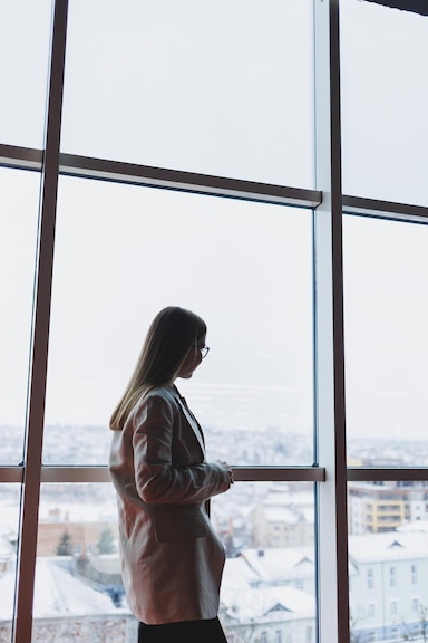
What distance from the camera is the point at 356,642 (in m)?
2.53

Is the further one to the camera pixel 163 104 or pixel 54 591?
pixel 163 104

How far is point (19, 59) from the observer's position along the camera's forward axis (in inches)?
94.0

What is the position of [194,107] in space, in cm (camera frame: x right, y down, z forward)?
(-7, -80, 259)

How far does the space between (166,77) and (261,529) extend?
1676 mm

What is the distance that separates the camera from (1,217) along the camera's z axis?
2286mm

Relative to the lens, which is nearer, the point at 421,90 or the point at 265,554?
the point at 265,554

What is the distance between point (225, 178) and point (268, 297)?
0.47m

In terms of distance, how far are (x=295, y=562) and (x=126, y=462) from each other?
94 cm

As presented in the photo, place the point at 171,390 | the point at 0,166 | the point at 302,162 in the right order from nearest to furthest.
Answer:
1. the point at 171,390
2. the point at 0,166
3. the point at 302,162

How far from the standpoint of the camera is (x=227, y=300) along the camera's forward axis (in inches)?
99.4

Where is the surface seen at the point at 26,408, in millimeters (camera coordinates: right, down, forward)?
(-600, 276, 2202)

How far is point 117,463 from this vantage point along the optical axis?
188 cm

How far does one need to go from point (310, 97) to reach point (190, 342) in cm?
136

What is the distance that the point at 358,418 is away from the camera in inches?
104

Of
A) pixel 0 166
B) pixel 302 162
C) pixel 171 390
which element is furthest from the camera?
pixel 302 162

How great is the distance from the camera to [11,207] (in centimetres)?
230

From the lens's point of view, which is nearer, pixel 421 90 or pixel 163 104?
pixel 163 104

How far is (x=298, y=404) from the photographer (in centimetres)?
258

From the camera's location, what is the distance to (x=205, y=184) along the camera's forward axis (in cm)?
251

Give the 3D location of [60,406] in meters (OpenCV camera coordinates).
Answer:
(-0.50, 0.28, 2.25)

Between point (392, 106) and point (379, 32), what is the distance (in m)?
0.33

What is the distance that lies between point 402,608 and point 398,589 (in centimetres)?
7
